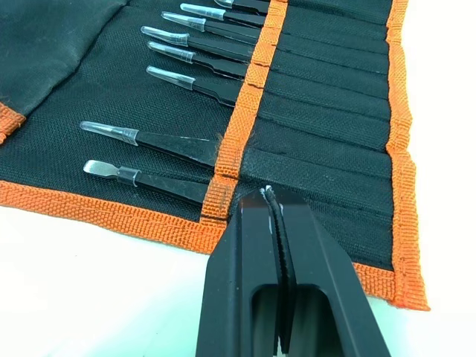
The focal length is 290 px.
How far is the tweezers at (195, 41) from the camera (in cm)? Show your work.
Real size ≈ 5.5 cm
Opposite edges: (141, 28), (251, 55)
Size in the image = √((251 − 141)² + (55 − 28)²) = 113 px
Depth = focal length × real size / size in the image = 290 × 5.5 / 113 = 14.1 cm
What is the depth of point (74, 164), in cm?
10.8
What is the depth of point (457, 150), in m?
0.116
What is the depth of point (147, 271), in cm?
9.4
